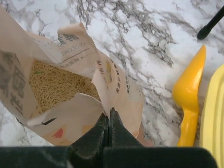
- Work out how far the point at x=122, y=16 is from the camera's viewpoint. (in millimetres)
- 419 millimetres
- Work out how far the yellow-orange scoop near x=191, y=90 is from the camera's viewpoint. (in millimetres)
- 276 millimetres
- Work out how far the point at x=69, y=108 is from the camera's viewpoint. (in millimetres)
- 176 millimetres
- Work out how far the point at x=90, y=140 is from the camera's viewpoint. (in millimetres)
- 88 millimetres
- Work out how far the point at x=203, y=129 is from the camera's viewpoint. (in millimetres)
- 226 millimetres
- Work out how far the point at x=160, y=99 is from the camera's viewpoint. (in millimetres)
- 332 millimetres
